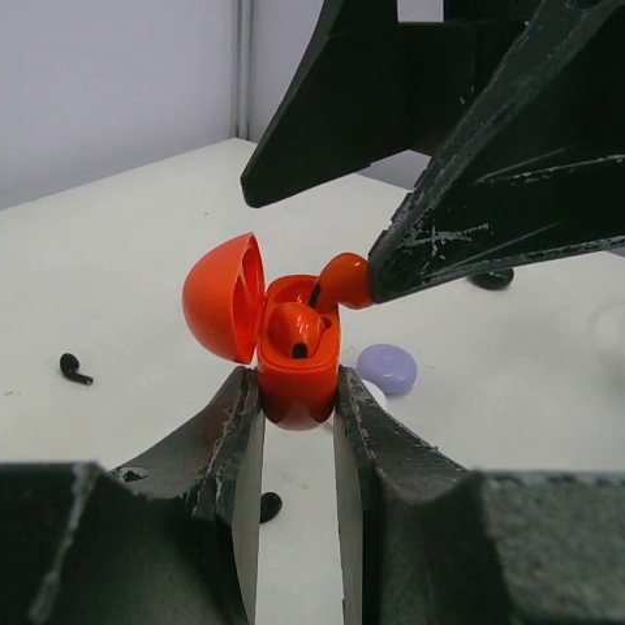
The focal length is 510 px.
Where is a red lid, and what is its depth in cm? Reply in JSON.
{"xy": [223, 298], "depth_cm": 11.9}
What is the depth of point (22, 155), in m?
0.63
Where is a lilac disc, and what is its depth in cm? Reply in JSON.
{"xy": [384, 365], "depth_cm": 41.1}
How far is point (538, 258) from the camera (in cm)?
13.8
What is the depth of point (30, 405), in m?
0.37
